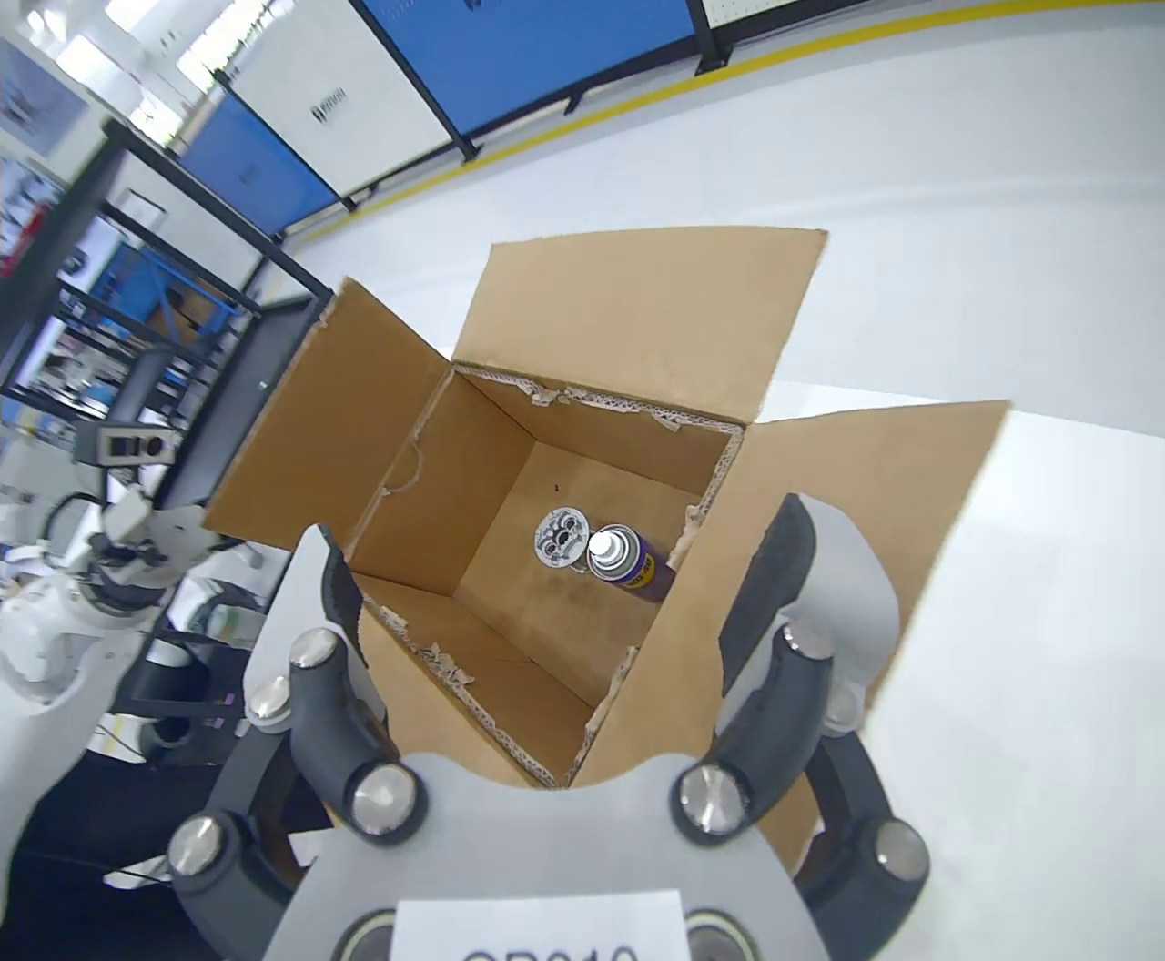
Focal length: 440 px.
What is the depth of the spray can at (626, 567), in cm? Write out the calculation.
Actual size ≈ 3.9 cm
Opposite edges: (618, 585), (642, 537)
Size in pixels = √((642 - 618)² + (585 - 537)²) = 54 px
Depth = focal length × actual size / size in pixels = 440 × 3.9 / 54 = 31.8 cm
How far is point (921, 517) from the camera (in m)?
0.141
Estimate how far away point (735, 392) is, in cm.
25.7
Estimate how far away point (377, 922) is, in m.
0.045
